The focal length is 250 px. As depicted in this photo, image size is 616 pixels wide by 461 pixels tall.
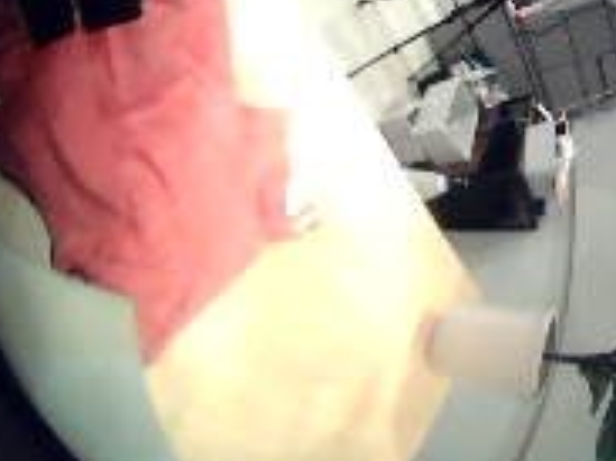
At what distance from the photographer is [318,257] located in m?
0.34

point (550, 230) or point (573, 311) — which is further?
point (550, 230)

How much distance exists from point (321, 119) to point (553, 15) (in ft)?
5.96

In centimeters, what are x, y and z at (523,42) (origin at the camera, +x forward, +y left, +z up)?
(91.4, -137.4, 119.6)

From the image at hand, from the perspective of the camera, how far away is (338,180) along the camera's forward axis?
345 mm

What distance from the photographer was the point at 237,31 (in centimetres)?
25.3

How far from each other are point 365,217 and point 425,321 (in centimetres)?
25.1

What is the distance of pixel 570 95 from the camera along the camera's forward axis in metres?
0.91

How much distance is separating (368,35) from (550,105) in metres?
1.48

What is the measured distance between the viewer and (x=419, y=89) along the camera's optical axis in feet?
4.61

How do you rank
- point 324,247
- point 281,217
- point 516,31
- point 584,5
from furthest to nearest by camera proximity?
point 516,31
point 584,5
point 324,247
point 281,217

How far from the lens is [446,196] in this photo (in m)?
1.21

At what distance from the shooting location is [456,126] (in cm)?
122.8

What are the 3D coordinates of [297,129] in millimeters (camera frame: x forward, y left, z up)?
(309, 18, 123)

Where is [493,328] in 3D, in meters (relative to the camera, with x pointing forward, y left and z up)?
(0.374, -0.298, -0.200)

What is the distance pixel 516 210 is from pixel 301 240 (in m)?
1.15

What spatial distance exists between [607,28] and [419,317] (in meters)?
1.94

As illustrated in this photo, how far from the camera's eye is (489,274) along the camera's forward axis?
103.1 centimetres

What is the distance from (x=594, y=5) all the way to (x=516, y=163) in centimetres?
125.6

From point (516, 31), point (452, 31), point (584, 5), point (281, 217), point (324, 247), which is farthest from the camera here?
point (452, 31)

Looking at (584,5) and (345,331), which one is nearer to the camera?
(345,331)

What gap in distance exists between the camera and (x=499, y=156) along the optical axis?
1.02 metres

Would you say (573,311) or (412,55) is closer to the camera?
(573,311)
